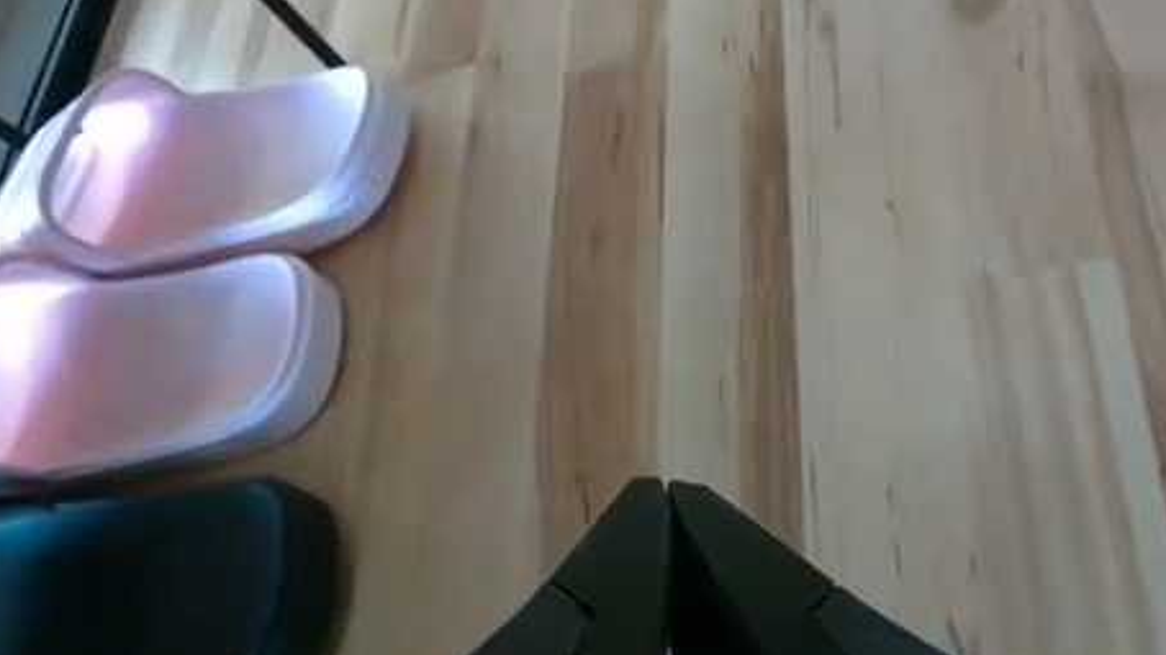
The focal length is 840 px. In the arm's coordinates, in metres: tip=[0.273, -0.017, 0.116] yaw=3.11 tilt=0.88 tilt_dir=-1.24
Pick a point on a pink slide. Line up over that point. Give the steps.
Pink slide: pixel (62, 373)
Going straight down, the gripper lands at: (839, 651)
Offset right in the image ≈ -0.307 m
Offset up in the image ≈ 0.127 m
Image right, in the arm's axes = (cos(yaw), sin(yaw)) = (cos(3.11), sin(3.11)) = (-1.000, 0.032)
Image up, in the arm's axes = (-sin(yaw), cos(yaw)) = (-0.032, -1.000)
Move = offset right · image right + offset up · image up = -0.307 · (-1.000, 0.032) + 0.127 · (-0.032, -1.000) = (0.303, -0.137) m
New position = tip + move = (0.273, -0.017) + (0.303, -0.137) = (0.576, -0.154) m
Length of the move = √(0.303² + (-0.137)²) = 0.333 m
Lined up before the move (within 0.02 m)? 0.333 ≥ 0.02, so no
